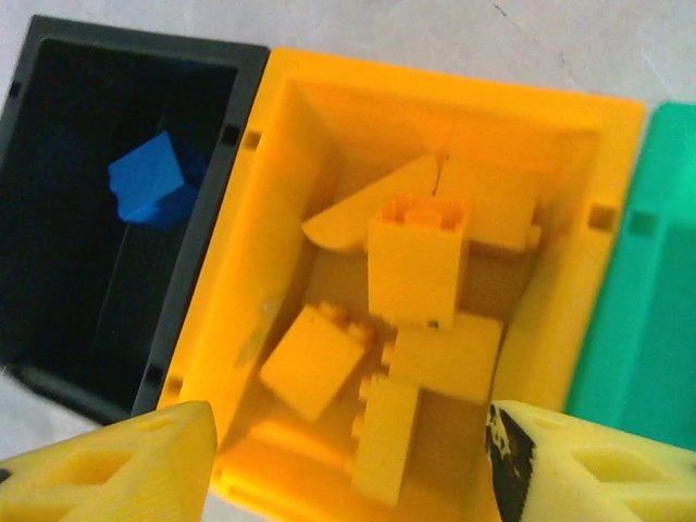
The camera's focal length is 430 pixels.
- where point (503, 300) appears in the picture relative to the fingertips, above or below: Above.
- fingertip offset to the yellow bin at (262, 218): 31 millimetres to the left / 18 millimetres up / 80 millimetres forward.
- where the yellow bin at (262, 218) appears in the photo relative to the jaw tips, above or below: Above.
